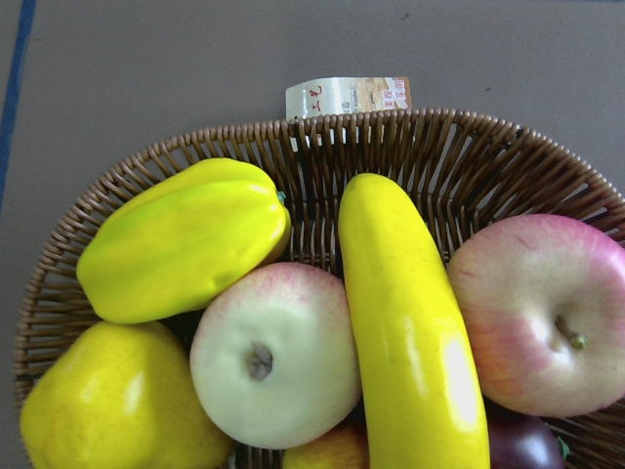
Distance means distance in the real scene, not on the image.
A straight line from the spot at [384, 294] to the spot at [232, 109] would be 6.3 inches long.
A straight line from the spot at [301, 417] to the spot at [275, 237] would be 3.0 inches long.
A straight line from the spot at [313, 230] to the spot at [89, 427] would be 5.5 inches long.
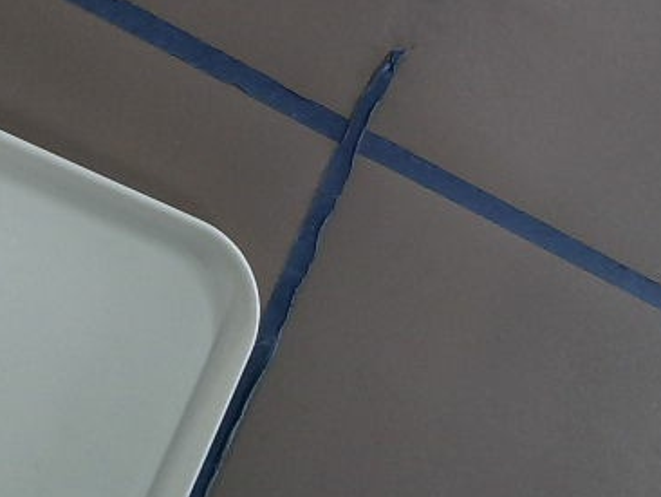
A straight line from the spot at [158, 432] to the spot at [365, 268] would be 3.8 inches long.
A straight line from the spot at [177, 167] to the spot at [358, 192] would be 2.7 inches long.
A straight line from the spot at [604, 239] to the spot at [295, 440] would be 6.2 inches long.
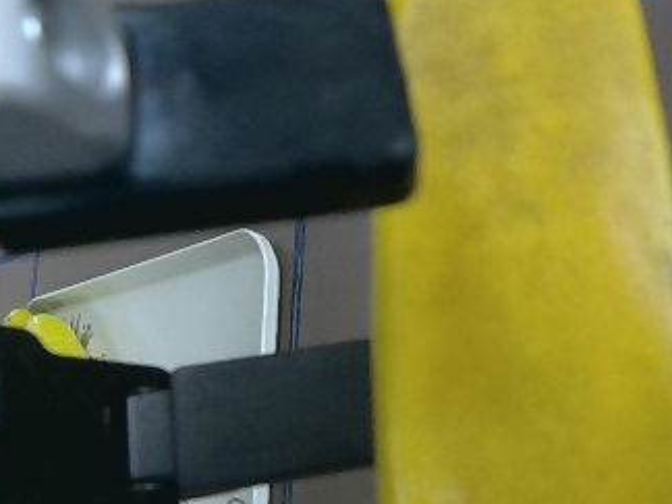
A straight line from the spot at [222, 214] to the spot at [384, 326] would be 1.0 inches long.
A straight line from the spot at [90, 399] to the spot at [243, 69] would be 3.4 inches long.
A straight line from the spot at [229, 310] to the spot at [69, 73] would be 20.4 inches long.
